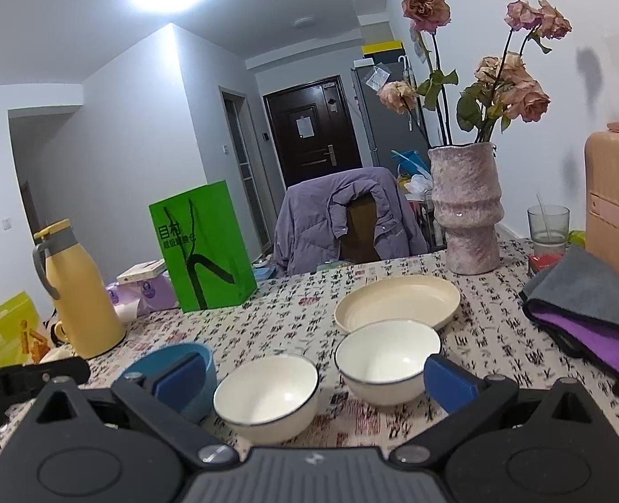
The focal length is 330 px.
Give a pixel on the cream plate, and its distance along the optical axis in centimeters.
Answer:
(398, 301), 55.7 centimeters

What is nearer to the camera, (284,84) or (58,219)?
(58,219)

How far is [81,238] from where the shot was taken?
333.9 centimetres

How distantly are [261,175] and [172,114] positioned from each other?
1.76 m

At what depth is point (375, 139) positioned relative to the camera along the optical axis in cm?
298.5

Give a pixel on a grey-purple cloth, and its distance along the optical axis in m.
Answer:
(585, 307), 0.288 m

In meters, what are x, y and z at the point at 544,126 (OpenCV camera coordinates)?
(0.649, -0.366, 0.720)

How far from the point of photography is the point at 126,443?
0.05 meters

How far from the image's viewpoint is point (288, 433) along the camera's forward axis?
0.955 ft

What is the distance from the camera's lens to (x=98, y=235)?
327.0 centimetres

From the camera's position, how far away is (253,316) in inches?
25.72

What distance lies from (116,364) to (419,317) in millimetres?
576

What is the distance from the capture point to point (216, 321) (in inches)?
26.45

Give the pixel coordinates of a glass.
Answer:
(548, 222)

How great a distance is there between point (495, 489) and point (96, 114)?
396.8cm

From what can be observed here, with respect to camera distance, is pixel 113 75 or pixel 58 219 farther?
pixel 58 219

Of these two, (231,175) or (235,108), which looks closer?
(231,175)

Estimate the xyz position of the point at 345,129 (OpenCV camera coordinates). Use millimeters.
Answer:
(513, -1785, 4665)

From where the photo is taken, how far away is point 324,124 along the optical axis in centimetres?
470.4

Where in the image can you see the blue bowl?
(171, 359)

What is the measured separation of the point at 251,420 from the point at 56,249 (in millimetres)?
585
